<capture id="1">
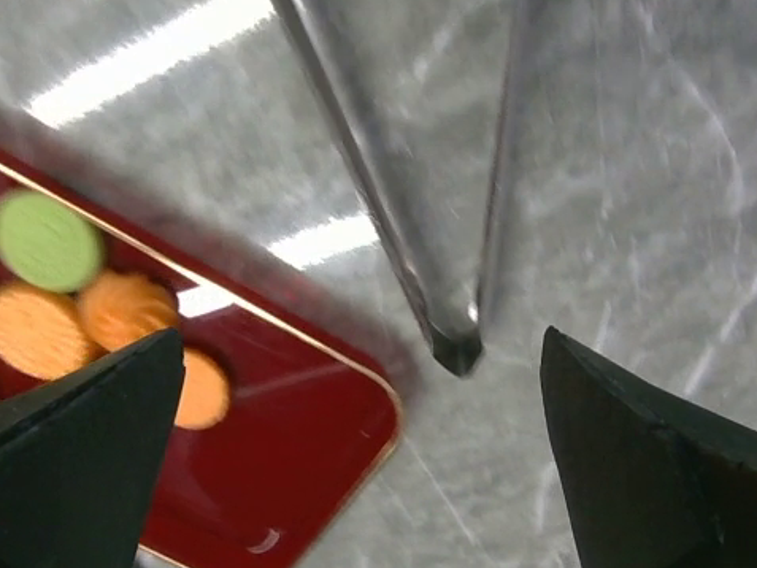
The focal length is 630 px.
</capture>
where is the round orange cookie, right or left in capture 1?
left

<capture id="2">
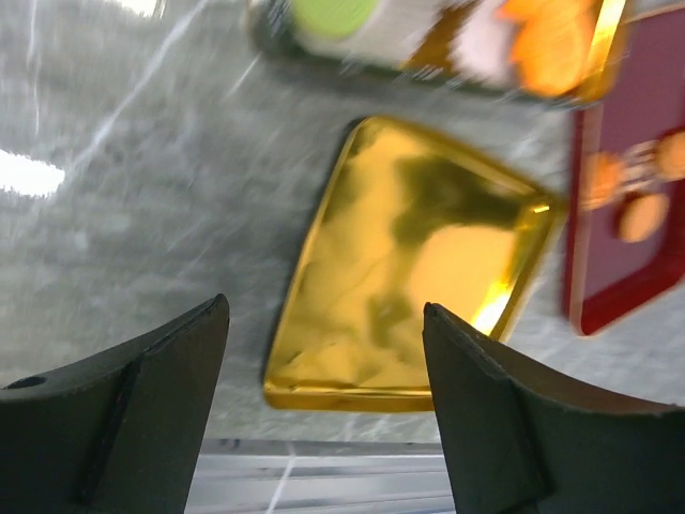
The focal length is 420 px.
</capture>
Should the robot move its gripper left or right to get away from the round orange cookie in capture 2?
left

